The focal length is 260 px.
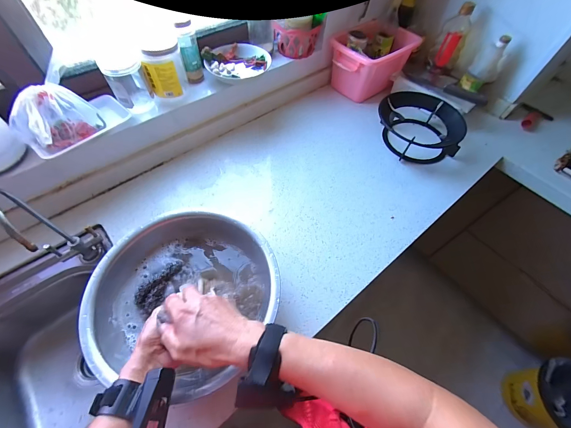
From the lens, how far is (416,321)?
1.337 m

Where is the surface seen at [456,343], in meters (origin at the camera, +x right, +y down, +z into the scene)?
(0.821, 0.625, 1.254)

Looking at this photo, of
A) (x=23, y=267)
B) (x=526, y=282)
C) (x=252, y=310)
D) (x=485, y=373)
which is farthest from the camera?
(x=485, y=373)

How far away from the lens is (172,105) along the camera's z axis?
2.214 ft

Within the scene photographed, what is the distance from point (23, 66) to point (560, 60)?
1625 millimetres

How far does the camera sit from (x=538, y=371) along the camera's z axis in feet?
3.094

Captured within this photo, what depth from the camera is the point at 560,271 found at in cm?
88.4

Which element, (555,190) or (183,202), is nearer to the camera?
(183,202)

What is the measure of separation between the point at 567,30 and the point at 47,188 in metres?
1.296

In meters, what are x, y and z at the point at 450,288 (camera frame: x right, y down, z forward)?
(0.798, 0.359, 1.257)

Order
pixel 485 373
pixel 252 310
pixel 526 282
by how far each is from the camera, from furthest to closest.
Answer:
pixel 485 373
pixel 526 282
pixel 252 310

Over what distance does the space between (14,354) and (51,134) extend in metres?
0.476

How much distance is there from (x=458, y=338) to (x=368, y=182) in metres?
1.065

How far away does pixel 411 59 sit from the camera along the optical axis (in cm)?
94.4

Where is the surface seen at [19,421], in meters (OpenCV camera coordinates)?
(-0.536, 0.418, 0.525)

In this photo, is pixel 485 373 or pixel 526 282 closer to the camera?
pixel 526 282

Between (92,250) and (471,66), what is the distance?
1.169 meters

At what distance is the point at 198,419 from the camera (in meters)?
0.424

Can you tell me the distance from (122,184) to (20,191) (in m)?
0.187

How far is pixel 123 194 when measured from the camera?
658mm

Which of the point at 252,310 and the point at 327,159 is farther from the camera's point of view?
the point at 327,159

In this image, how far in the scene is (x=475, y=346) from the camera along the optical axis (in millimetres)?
1216

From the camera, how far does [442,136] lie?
773 mm
